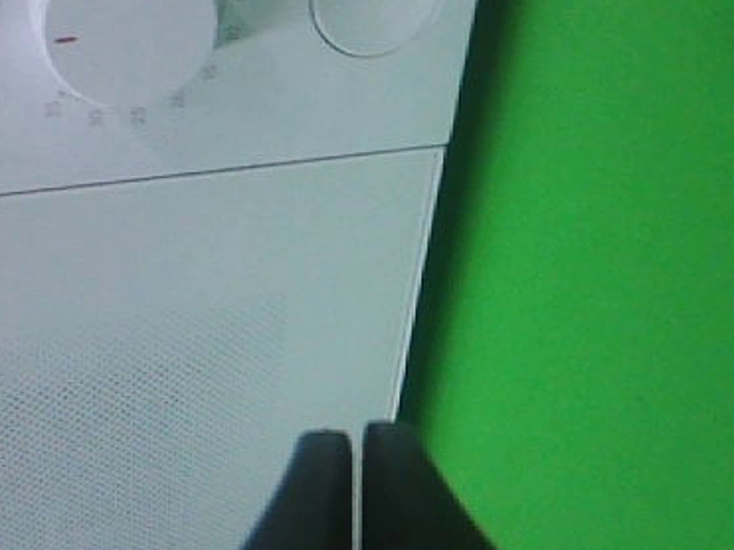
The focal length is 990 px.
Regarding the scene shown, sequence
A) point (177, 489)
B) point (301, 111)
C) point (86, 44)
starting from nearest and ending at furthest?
point (86, 44)
point (301, 111)
point (177, 489)

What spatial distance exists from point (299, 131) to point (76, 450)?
11.4cm

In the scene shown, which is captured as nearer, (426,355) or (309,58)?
(309,58)

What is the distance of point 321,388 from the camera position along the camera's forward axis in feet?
1.010

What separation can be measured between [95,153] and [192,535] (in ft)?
0.477

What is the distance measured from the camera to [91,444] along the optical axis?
0.934 ft

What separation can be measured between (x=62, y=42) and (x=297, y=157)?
74mm

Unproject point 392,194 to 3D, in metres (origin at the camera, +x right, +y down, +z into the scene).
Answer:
(0.007, -0.022, 0.275)

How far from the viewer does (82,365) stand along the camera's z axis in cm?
26.7

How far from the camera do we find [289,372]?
0.299m

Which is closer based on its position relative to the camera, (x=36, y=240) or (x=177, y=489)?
(x=36, y=240)

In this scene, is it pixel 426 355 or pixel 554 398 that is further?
pixel 426 355

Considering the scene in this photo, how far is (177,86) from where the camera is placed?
0.696ft

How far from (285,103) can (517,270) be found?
0.082 meters

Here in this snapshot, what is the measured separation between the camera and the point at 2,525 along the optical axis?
28.9cm

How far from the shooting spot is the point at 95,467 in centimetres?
29.1

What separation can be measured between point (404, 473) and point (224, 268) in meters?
0.173

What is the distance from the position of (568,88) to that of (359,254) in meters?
0.075

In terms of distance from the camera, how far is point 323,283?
28.4 centimetres

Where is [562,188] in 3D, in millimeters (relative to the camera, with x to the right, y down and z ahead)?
(50, -22, 253)

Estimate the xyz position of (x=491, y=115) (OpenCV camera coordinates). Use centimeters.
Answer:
(3.5, -4.5, 28.0)

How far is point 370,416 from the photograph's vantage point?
32.3 cm

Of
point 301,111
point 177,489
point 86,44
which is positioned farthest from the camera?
point 177,489
